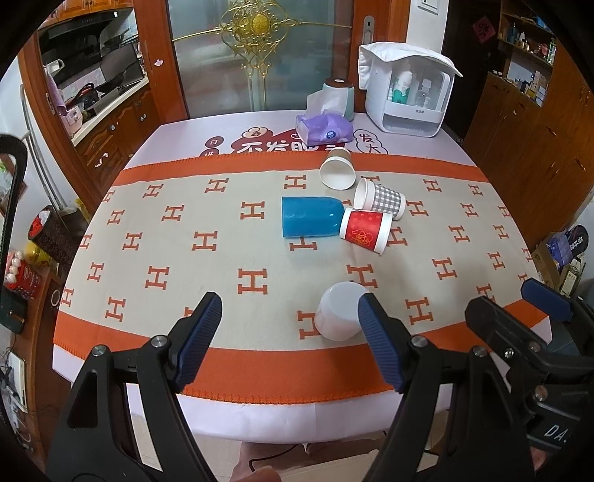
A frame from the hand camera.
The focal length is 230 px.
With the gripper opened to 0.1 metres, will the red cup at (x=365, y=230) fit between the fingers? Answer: yep
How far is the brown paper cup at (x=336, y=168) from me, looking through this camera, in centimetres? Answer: about 44 centimetres
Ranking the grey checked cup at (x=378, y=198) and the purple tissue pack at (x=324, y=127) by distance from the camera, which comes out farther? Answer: the purple tissue pack
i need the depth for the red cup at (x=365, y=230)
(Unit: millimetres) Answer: about 344 millimetres
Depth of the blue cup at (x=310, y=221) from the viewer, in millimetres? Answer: about 361 millimetres
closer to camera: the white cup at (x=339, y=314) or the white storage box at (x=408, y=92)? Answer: the white cup
